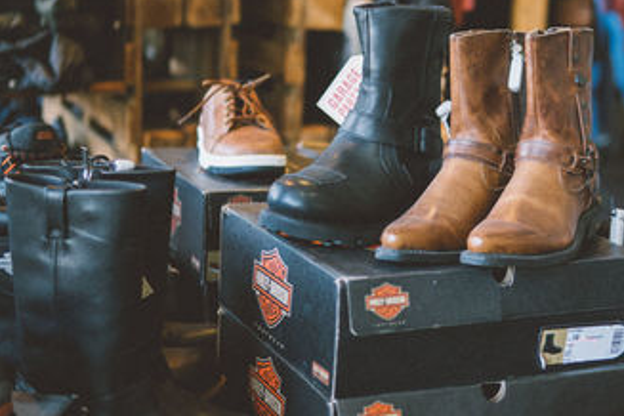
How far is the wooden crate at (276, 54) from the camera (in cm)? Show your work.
Opposite edges: (238, 57), (306, 57)
Physical size ≈ 21.7 cm
Apparent size = 306 - 238 = 68 px
Focal length ≈ 1010 px
Depth = focal length * physical size / apparent size = 1010 * 21.7 / 68 = 322.3 cm
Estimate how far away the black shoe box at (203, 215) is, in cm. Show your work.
Opposite edges: (194, 149), (195, 275)
Physical size ≈ 19.8 cm
Apparent size = sqrt((195 - 194)^2 + (275 - 149)^2) = 126 px
Depth = focal length * physical size / apparent size = 1010 * 19.8 / 126 = 158.7 cm
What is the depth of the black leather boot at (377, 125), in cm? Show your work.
Opposite edges: (436, 6), (324, 244)
Physical size ≈ 34.4 cm
Apparent size = sqrt((436 - 324)^2 + (244 - 6)^2) = 263 px
Depth = focal length * physical size / apparent size = 1010 * 34.4 / 263 = 132.1 cm
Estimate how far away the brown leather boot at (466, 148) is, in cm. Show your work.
Opposite edges: (507, 30), (425, 261)
Physical size ≈ 31.6 cm
Apparent size = sqrt((507 - 425)^2 + (261 - 30)^2) = 245 px
Depth = focal length * physical size / apparent size = 1010 * 31.6 / 245 = 130.3 cm
